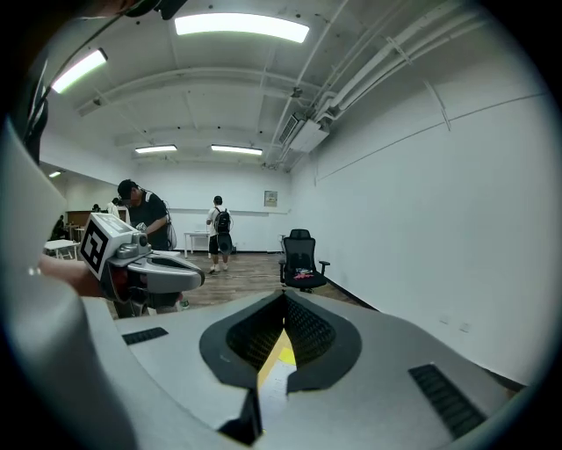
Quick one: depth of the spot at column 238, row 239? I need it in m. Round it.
The spot at column 238, row 239 sits about 4.34 m away.
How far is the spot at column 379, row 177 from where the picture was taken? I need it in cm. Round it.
Approximately 141 cm.
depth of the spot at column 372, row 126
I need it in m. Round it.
Close to 1.40 m.
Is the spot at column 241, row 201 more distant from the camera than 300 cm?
yep
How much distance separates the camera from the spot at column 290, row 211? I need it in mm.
Around 4527 mm.
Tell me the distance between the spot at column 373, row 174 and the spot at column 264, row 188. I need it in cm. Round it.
~349 cm
